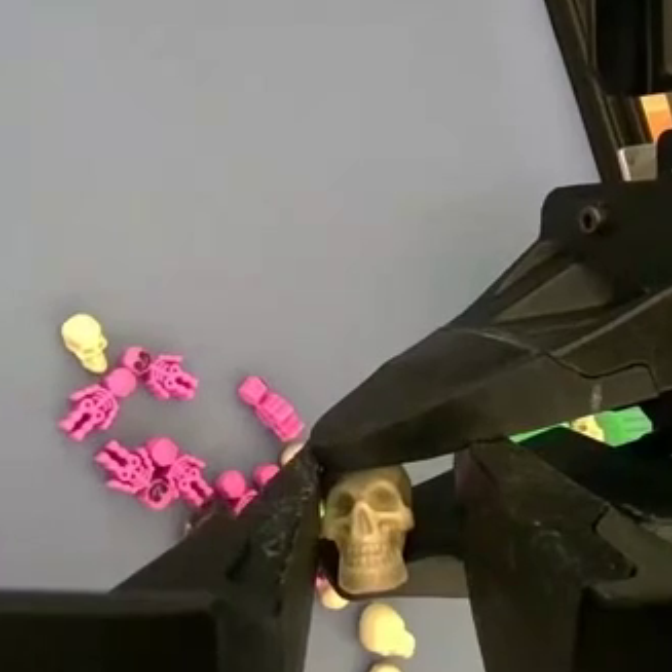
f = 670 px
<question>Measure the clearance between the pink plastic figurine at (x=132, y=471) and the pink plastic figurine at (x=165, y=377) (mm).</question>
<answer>25 mm</answer>
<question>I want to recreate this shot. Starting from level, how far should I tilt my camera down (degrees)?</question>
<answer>51 deg</answer>
